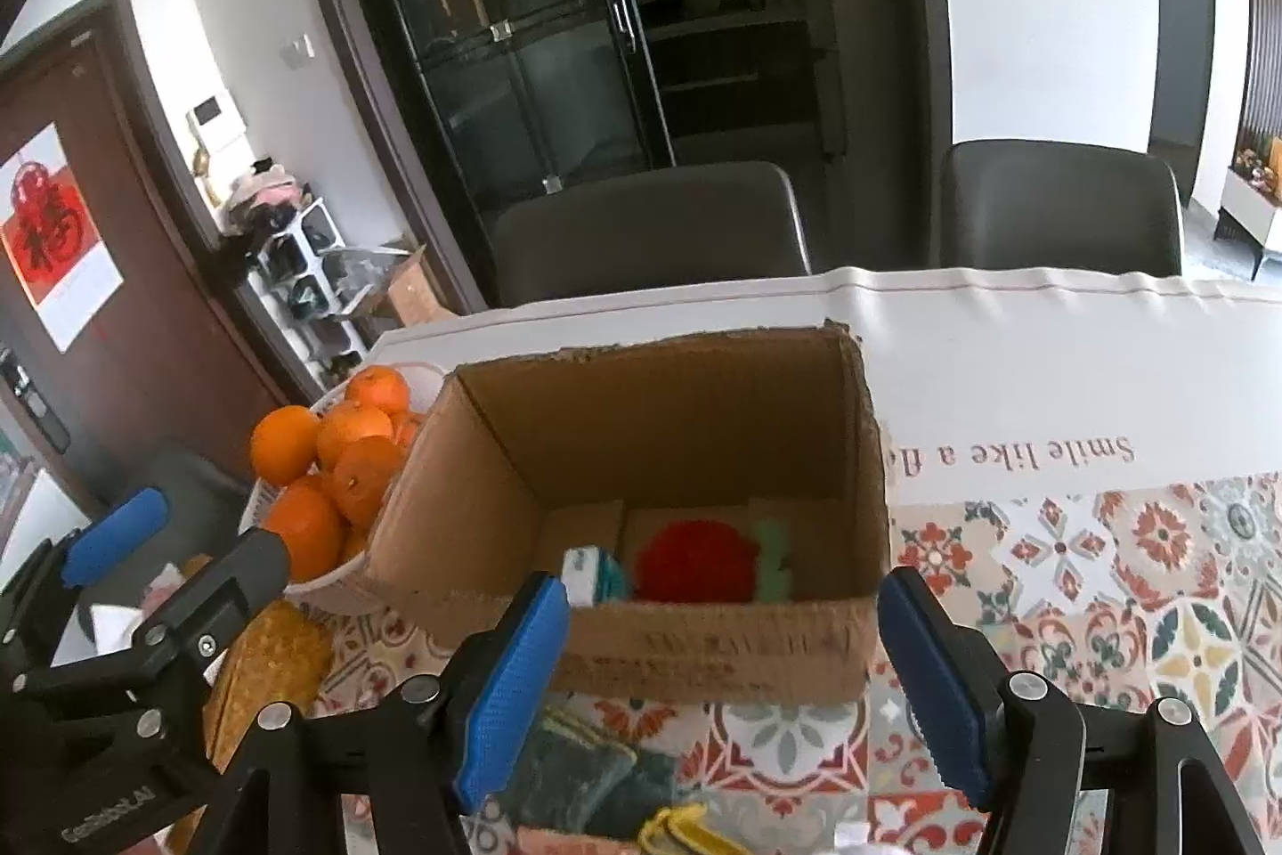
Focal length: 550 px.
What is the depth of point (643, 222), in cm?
57.5
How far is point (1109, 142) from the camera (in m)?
1.017
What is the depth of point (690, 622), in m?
0.184
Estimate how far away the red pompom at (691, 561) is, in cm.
30.5
